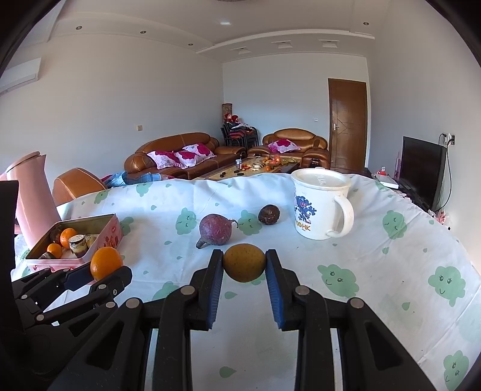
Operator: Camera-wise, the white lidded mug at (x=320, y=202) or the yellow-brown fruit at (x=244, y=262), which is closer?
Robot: Pretty sure it's the yellow-brown fruit.
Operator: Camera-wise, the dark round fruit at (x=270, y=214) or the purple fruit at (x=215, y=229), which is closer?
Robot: Pretty sure it's the purple fruit.
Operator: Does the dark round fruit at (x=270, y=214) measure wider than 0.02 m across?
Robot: yes
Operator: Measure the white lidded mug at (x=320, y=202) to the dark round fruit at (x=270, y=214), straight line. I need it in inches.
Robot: Around 4.0 in, point to point.
